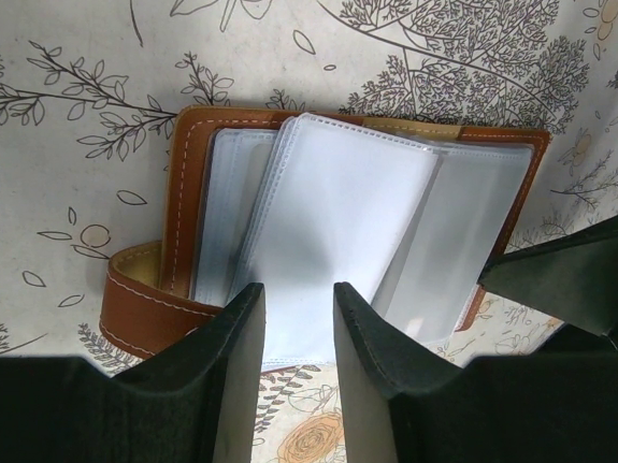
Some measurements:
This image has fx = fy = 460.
Input: How far is the surface at (x=399, y=235) from me, looking through this camera?
A: 9.8 centimeters
B: 16.4 centimeters
Output: B
Input: Between the surface at (x=144, y=433) and the surface at (x=123, y=306), which is at greater depth?
A: the surface at (x=123, y=306)
B: the surface at (x=144, y=433)
Output: A
Input: Report the point-to-point distance between the surface at (x=123, y=306) and the surface at (x=446, y=32).
A: 52.3 centimeters
B: 25.8 centimeters
C: 12.7 centimeters
D: 6.3 centimeters
Output: C
Input: Answer this for the image: the surface at (x=112, y=208) closer to the camera than the surface at (x=498, y=89)?
A: No
B: Yes
Output: B
Input: How far back is the surface at (x=446, y=32) relative to the surface at (x=6, y=314), as seen by the camera?
Output: 2.4 centimeters
Input: Estimate, in the real 3D scene, the distance from the surface at (x=112, y=208) to the surface at (x=144, y=433).
A: 8.7 centimeters
B: 18.4 centimeters
Output: A
